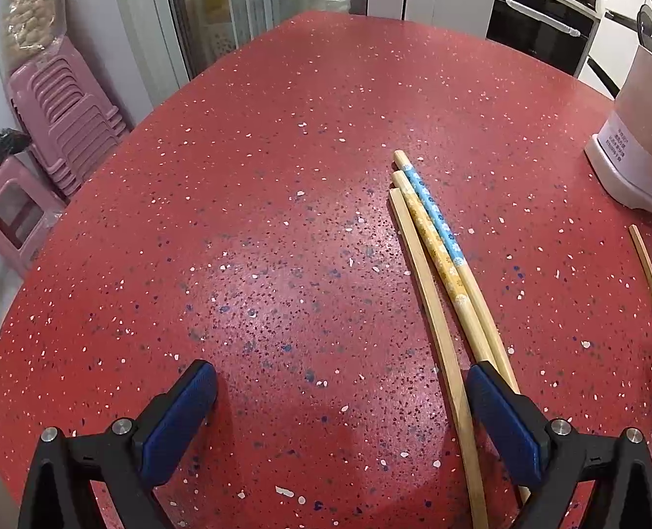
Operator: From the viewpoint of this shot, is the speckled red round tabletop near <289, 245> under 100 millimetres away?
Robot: no
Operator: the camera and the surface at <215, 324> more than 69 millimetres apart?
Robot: yes
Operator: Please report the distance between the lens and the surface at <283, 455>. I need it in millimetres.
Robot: 96 millimetres.
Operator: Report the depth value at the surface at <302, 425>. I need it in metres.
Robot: Looks like 0.102 metres.
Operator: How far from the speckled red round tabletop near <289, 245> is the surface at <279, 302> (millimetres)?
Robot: Approximately 29 millimetres.
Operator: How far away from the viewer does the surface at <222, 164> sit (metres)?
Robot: Roughly 0.178 metres from the viewpoint.
